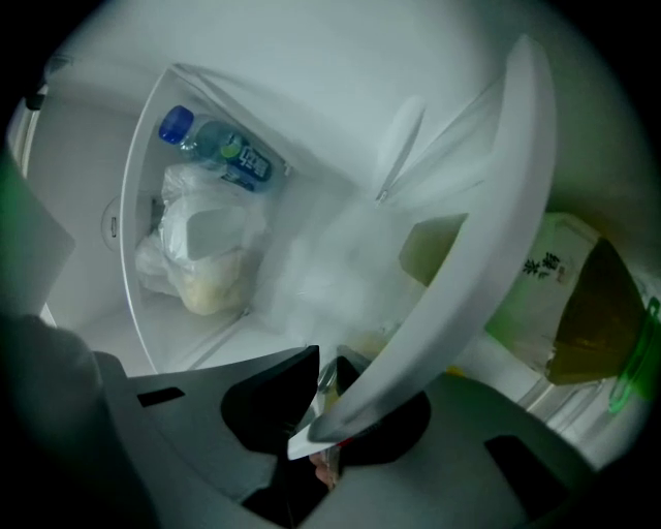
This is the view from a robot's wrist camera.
Q1. Tell me the distance from the camera to point (312, 230).
A: 49 centimetres
B: 72 centimetres
C: 33 centimetres
A1. C

Q2. distance from camera to point (343, 144)?
A: 29 centimetres
B: 14 centimetres
C: 61 centimetres
A2. B

Q3. What is the depth value of point (247, 191)?
A: 41 centimetres
B: 14 centimetres
C: 8 centimetres
D: 24 centimetres
A3. D

Q4. How far does point (266, 336) lie from the point of view of this shot?
A: 8 centimetres
B: 37 centimetres
C: 17 centimetres
D: 81 centimetres
A4. B

Q5. Distance of point (375, 190) from camera < 10 centimetres?
A: Yes
B: No
A5. B

Q6. camera to point (209, 153) distance pls
A: 21 centimetres
B: 13 centimetres
C: 8 centimetres
D: 33 centimetres
A6. B

